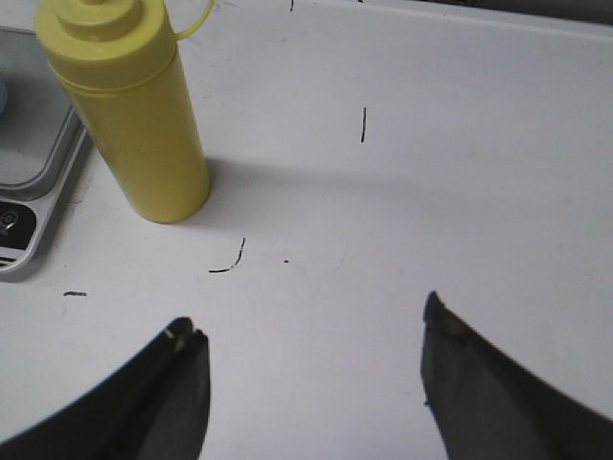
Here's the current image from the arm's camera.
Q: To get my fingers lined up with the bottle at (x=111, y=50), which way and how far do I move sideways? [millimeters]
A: Approximately 92 mm left.
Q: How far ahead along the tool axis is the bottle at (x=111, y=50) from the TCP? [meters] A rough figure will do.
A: Roughly 0.13 m ahead of the tips.
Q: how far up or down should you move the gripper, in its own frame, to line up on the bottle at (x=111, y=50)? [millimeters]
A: Move the gripper 67 mm up.
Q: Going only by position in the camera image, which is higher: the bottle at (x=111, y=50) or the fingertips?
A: In the camera image, the bottle at (x=111, y=50) appears higher than the fingertips.
